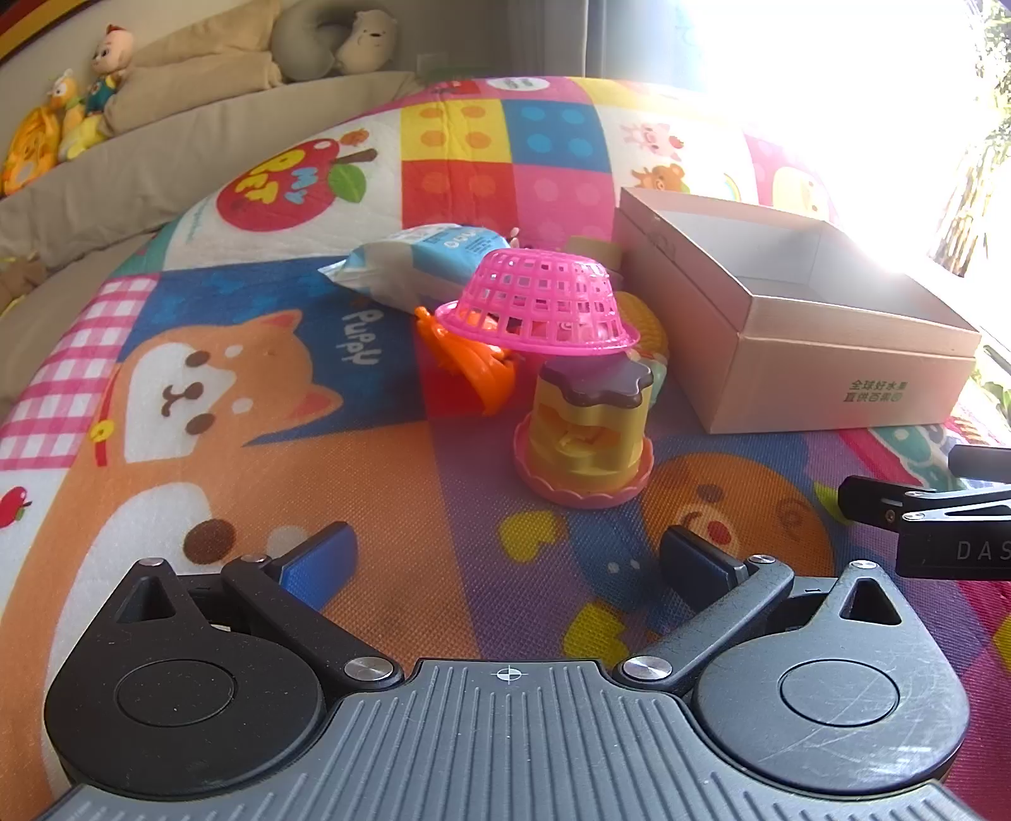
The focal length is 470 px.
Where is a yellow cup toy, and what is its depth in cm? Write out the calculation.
Pixel: (587, 435)
Edge pixels: (582, 499), (584, 358)
Apparent size = sqrt((584 - 582)^2 + (499 - 358)^2) = 141 px
Actual size: about 5.0 cm
Depth = focal length * actual size / apparent size = 470 * 5.0 / 141 = 16.7 cm
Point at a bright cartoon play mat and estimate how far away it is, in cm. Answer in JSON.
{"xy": [252, 442], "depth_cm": 19.3}
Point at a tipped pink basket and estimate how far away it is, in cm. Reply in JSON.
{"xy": [538, 303], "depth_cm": 16.3}
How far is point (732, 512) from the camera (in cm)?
16.8
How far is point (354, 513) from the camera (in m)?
0.166
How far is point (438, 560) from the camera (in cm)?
15.2
